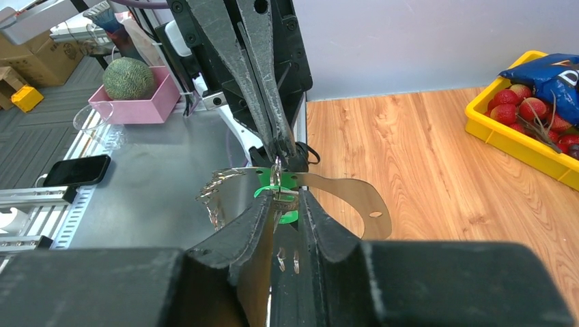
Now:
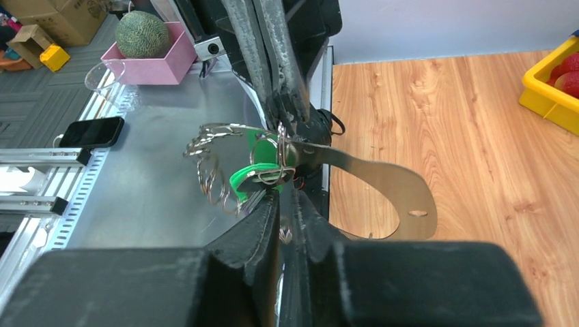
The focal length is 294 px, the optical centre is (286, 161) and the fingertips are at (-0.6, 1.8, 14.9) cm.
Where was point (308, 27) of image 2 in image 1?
[289, 86]
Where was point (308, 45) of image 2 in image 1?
[289, 100]
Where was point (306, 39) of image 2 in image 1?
[288, 95]
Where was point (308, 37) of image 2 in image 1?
[289, 93]
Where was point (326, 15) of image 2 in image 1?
[301, 77]
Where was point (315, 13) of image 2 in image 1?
[293, 77]
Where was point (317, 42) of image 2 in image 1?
[296, 97]
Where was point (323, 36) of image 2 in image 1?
[300, 92]
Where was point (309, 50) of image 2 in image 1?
[291, 103]
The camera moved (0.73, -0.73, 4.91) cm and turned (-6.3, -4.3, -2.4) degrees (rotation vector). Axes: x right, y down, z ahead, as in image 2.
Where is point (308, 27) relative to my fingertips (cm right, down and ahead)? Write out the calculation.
Match in image 1: (289, 86)
Lens distortion: small
With the camera's turn undone = (289, 86) rotated by (6.3, 4.3, 2.4) degrees = (316, 51)
Shift in y = 51 - 27 = 24 px
Pixels from centre = 51 - 161 = -110 px
Depth = (focal length * move down - pixels from centre * move ahead) / shift = (294 * (-0.73) - (-110) * 4.91) / 24 = (-214.62 - (-540.1)) / 24 = 325.48 / 24 = 13.6 cm
Right of the camera = (x - centre x) * depth / focal length = (308 - 286) * 13.6 / 294 = 1.0 cm
Down from the camera = (y - centre y) * depth / focal length = (27 - 161) * 13.6 / 294 = -6.2 cm
Offset = (right, down, depth) - fingertips = (1.0, -6.2, 13.6) - (-0.6, 1.8, 14.9) = (1.6, -8.0, -1.3) cm
Would the fingertips close on that exact spot? no
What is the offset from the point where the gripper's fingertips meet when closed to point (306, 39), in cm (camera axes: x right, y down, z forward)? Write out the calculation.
Match in image 1: (288, 95)
Lens distortion: small
With the camera's turn undone = (288, 95) rotated by (6.3, 4.3, 2.4) degrees = (314, 60)
Shift in y = 60 - 39 = 21 px
Pixels from centre = 60 - 161 = -101 px
Depth = (focal length * move down - pixels from centre * move ahead) / shift = (294 * (-0.73) - (-101) * 4.91) / 21 = (-214.62 - (-495.91)) / 21 = 281.29 / 21 = 13.4 cm
Right of the camera = (x - centre x) * depth / focal length = (306 - 286) * 13.4 / 294 = 0.9 cm
Down from the camera = (y - centre y) * depth / focal length = (39 - 161) * 13.4 / 294 = -5.6 cm
Offset = (right, down, depth) - fingertips = (0.9, -5.6, 13.4) - (-0.6, 1.8, 14.9) = (1.5, -7.4, -1.5) cm
Would the fingertips close on that exact spot? no
